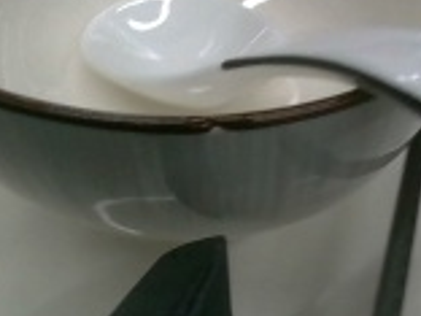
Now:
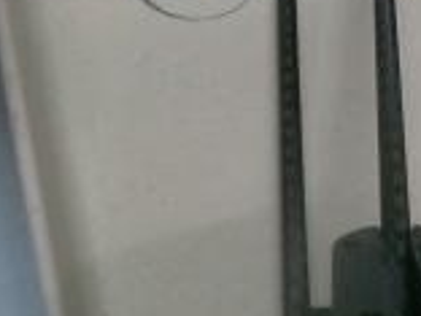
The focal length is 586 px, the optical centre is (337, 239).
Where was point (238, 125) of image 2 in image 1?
out of view
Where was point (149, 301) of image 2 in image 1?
out of view
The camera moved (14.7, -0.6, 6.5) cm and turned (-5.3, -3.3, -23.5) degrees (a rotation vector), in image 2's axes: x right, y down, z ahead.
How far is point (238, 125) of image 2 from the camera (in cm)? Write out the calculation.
Match in image 1: out of view, so can't triangulate
Depth by eye ≈ 13.3 cm
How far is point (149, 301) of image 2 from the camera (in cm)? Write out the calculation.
Match in image 1: out of view, so can't triangulate
Depth by eye ≈ 11.3 cm
